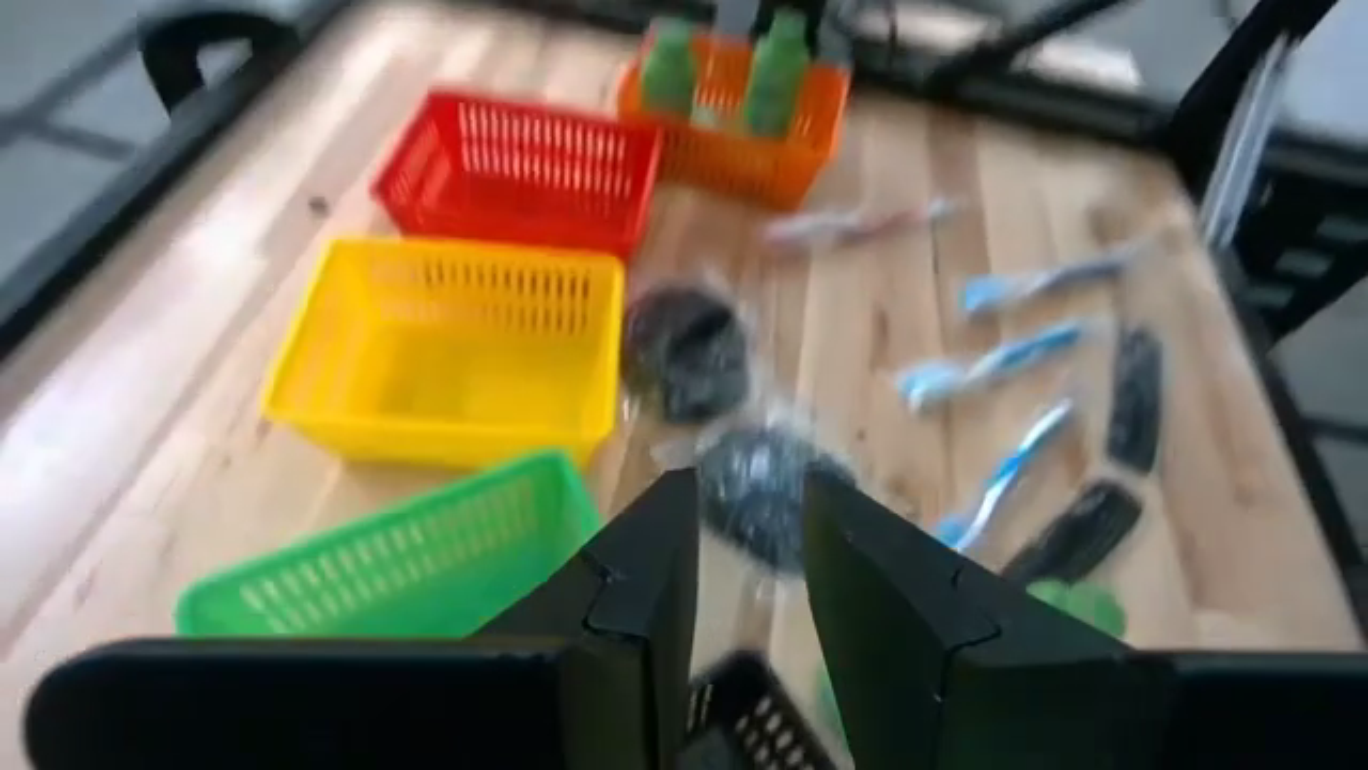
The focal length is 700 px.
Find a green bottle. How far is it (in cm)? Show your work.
Location: (667, 67)
Edge pixels: (645, 63), (695, 72)
Apparent size = √((695 - 645)² + (72 - 63)²) = 51 px
Physical size ≈ 3.3 cm
Depth = focal length · physical size / apparent size = 700 · 3.3 / 51 = 45.3 cm
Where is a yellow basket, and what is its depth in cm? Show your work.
Location: (449, 362)
Edge pixels: (434, 462), (453, 243)
Apparent size = √((453 - 434)² + (462 - 243)²) = 220 px
Physical size ≈ 11.4 cm
Depth = focal length · physical size / apparent size = 700 · 11.4 / 220 = 36.3 cm
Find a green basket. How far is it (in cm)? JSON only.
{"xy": [424, 567], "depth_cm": 30.6}
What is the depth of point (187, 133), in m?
0.446
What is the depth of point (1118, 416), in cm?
42.6
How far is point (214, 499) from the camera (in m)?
0.325
